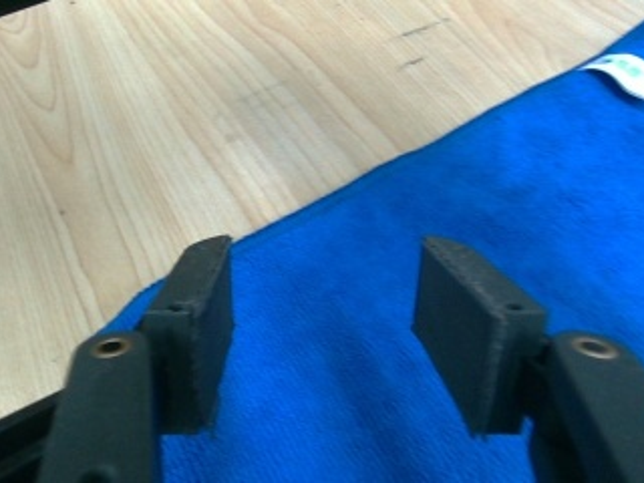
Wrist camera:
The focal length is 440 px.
What distance separates the label located at (634,75) from the camera?
Options: 13.0 inches | 8.2 inches | 5.2 inches
8.2 inches
Depth comparison between the point at (300,81) and the cloth located at (510,202): which is farther?
Options: the cloth located at (510,202) | the point at (300,81)
the point at (300,81)
How far is the point at (401,103) from me, looking through this camera?
Options: 8.3 inches | 32.9 inches | 4.2 inches | 16.6 inches
8.3 inches
In this picture, how far from the camera is the point at (194,266)?
Options: 0.9 inches | 0.4 inches | 1.7 inches | 3.5 inches
3.5 inches
Is the point at (65,157) at a shallower depth than the point at (182,278)?
Options: Yes | No
No
